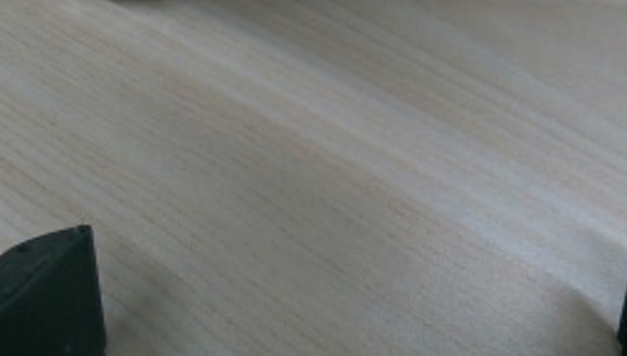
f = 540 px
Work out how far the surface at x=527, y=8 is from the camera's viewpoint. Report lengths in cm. Looks like 14.2 centimeters.
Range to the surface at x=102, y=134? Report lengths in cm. Approximately 12.2 centimeters.
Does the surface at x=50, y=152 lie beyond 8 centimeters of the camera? Yes.
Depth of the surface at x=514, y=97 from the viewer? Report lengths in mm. I'd say 128 millimeters.
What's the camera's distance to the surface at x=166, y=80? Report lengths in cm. It's about 13.0 centimeters away.
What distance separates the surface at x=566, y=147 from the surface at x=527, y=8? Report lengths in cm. That's roughly 4.3 centimeters.
